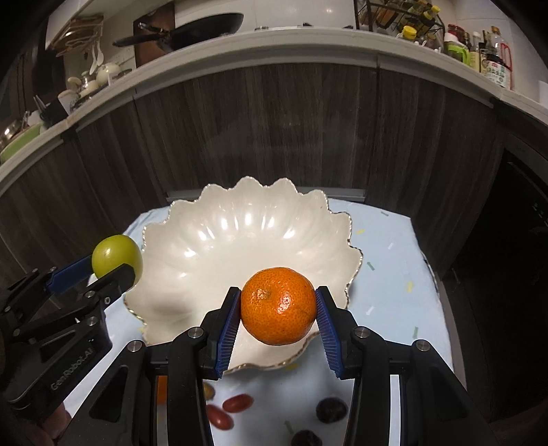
[request] depth of the apple seen at (117, 257)
Measure in cm. Return JSON.
[reply] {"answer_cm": 12.4}
[request] Q: distance between the apple seen at (117, 257) and the surface at (385, 122)? Measure in cm. Return JSON.
[reply] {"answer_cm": 51.0}
[request] What's the depth of the pale blue cloth seen at (385, 261) in this frame? Measure in cm. Return JSON.
[reply] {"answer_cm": 26.4}
